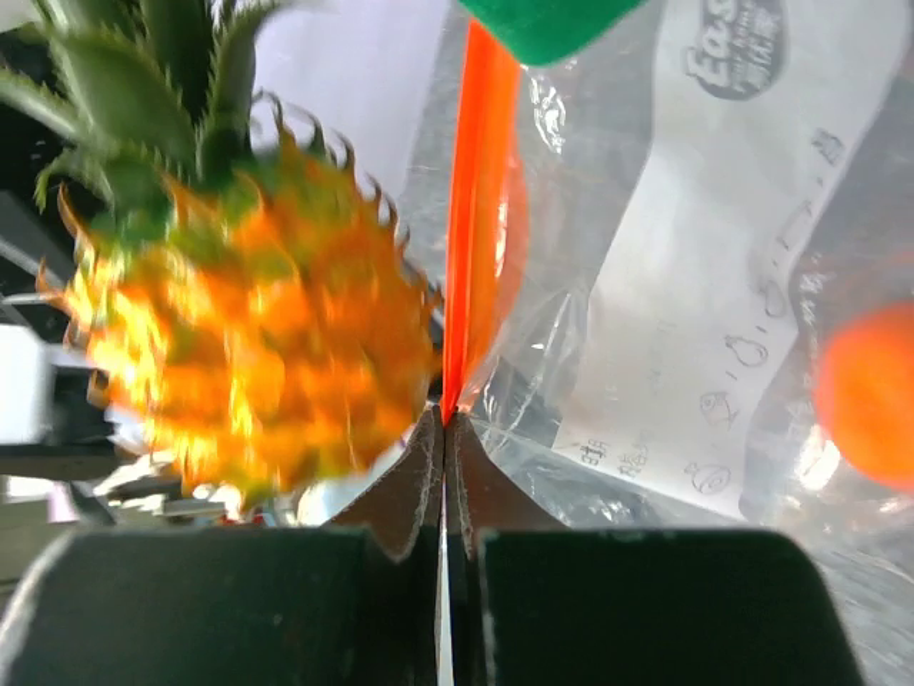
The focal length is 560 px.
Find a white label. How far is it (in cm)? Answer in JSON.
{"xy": [769, 86], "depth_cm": 30.6}
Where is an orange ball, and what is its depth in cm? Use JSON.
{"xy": [864, 385], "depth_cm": 26.2}
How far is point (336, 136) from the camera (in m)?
0.75
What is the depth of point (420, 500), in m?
0.09
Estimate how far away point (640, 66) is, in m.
0.38
